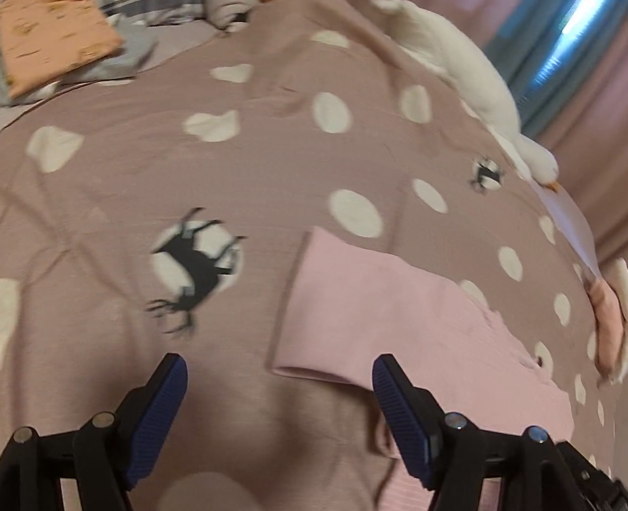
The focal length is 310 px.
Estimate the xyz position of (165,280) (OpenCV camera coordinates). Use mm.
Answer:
(-103, 16, 196)

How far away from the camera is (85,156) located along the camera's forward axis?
217 millimetres

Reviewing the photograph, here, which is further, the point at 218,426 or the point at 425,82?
the point at 425,82

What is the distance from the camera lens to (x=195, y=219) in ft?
0.780

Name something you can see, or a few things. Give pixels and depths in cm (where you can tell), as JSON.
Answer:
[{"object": "bedspread", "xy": [132, 202], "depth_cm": 21.8}, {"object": "garment", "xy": [408, 317]}]

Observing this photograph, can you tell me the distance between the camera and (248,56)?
44.9 centimetres

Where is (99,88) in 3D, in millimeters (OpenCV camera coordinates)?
(-273, -230, 288)

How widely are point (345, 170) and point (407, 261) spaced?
13.7 centimetres

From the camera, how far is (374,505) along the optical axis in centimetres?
16.1

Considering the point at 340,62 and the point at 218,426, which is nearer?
the point at 218,426

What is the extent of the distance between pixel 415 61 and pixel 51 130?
22.97 inches

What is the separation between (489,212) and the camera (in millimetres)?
500

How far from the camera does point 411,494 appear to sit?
173 millimetres

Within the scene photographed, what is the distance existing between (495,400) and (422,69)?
55.0 cm

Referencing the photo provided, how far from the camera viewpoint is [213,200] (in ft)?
0.846

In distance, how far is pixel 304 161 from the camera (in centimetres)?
35.2

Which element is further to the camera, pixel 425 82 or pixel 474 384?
pixel 425 82

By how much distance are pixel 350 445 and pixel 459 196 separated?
1.475 feet
